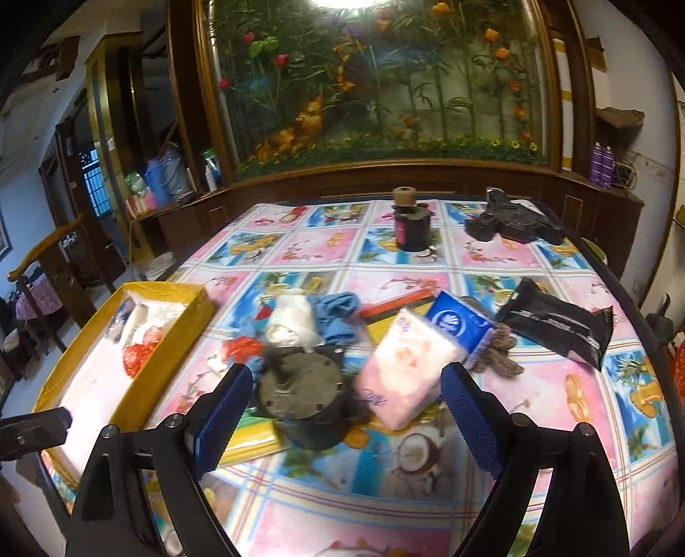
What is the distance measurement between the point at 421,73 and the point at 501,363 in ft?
4.293

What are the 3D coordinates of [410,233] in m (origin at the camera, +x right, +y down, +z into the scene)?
(0.091, -0.086, 0.365)

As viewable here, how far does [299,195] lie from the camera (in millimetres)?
1299

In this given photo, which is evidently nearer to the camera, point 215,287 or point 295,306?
point 295,306

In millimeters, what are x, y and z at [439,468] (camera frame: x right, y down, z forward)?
(64, 121, 146)

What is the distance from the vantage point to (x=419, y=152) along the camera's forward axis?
3.584 ft

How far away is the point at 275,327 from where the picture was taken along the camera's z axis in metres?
0.226

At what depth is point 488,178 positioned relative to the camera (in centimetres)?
101.8

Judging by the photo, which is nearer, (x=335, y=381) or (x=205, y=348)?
(x=335, y=381)

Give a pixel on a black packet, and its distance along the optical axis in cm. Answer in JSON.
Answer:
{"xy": [556, 323], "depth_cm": 18.7}

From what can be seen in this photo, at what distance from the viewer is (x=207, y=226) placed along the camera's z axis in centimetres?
138.7

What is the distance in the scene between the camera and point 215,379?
238 mm

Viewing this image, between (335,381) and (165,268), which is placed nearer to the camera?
(335,381)

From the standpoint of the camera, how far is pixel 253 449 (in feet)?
0.531

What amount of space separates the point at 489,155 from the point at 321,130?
2.738ft

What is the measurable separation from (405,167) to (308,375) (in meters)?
1.165

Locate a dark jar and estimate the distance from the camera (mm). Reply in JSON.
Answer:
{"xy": [410, 223], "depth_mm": 355}

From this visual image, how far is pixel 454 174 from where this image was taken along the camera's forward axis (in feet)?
3.463

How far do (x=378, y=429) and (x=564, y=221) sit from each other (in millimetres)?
1426
